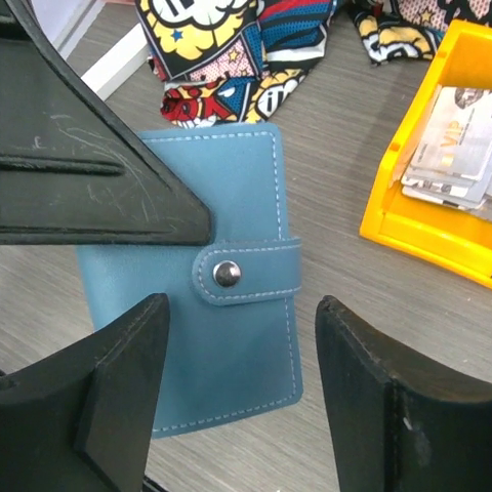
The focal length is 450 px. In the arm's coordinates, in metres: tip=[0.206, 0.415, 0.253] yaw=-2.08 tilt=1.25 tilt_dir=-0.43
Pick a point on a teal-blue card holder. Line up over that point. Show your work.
Teal-blue card holder: pixel (228, 232)
Spot straight below the gripper: (240, 306)
Offset right in the picture ≈ -0.002 m
Offset up in the picture ≈ 0.025 m
Picture right, in the arm's axes = (cos(yaw), sin(yaw)) = (cos(-2.08), sin(-2.08)) = (-0.487, -0.873)
Picture up, in the arm's axes = (-sin(yaw), cos(yaw)) = (0.873, -0.487)
Move = offset right × picture right + offset up × picture up = -0.002 × (-0.487, -0.873) + 0.025 × (0.873, -0.487) = (0.023, -0.010) m
Target = tip + move = (0.206, 0.415) + (0.023, -0.010) = (0.229, 0.405) m
Length of the move = √(0.023² + (-0.010)²) = 0.025 m
Already lined up (within 0.02 m)? 0.025 ≥ 0.02, so no
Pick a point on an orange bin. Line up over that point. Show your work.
Orange bin: pixel (434, 242)
Spot straight below the gripper: (240, 306)
Offset right in the picture ≈ 0.106 m
Offset up in the picture ≈ 0.089 m
Picture right, in the arm's axes = (cos(yaw), sin(yaw)) = (cos(-2.08), sin(-2.08)) = (-0.487, -0.873)
Picture up, in the arm's axes = (-sin(yaw), cos(yaw)) = (0.873, -0.487)
Move = offset right × picture right + offset up × picture up = 0.106 × (-0.487, -0.873) + 0.089 × (0.873, -0.487) = (0.026, -0.136) m
Target = tip + move = (0.206, 0.415) + (0.026, -0.136) = (0.232, 0.279) m
Length of the move = √(0.026² + (-0.136)²) = 0.138 m
Already lined up (within 0.02 m)? 0.138 ≥ 0.02, so no
